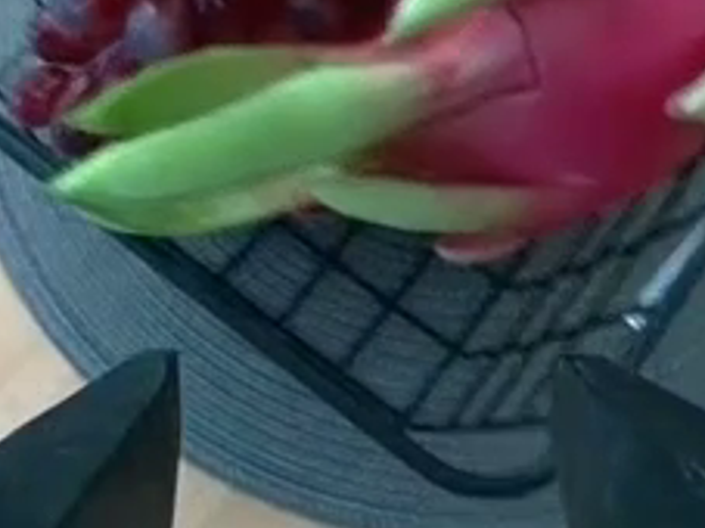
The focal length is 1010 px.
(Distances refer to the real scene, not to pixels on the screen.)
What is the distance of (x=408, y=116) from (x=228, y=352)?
0.463 ft

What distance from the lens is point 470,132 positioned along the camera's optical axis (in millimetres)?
221

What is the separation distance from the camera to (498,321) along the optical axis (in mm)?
334

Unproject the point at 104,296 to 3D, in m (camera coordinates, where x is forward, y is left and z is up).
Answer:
(0.332, 0.083, -0.011)

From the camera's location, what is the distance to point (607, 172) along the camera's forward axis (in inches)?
9.03

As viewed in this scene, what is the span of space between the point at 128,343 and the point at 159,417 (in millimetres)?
244

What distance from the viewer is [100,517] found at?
0.07 meters

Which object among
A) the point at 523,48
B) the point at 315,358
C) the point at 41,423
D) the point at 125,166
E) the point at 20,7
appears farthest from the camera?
the point at 20,7

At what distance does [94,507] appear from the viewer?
0.234 ft

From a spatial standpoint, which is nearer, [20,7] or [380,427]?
[380,427]

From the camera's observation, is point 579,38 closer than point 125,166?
No

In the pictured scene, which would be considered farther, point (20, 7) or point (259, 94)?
point (20, 7)

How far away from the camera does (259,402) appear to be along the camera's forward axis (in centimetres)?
32.4

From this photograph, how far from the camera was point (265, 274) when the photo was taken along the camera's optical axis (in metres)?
0.34

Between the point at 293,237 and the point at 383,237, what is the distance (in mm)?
30

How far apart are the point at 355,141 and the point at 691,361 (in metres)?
0.17

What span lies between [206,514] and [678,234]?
7.12 inches

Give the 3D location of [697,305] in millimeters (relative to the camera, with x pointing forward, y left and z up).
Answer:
(338, -113, -13)

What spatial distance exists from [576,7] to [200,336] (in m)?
0.17

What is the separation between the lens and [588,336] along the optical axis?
13.14 inches

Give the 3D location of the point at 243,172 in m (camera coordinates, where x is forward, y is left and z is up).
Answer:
(0.201, 0.022, 0.018)

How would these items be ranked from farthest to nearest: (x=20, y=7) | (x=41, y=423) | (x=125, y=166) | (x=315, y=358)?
(x=20, y=7) → (x=315, y=358) → (x=125, y=166) → (x=41, y=423)

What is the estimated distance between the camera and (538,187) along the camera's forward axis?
22.8 cm
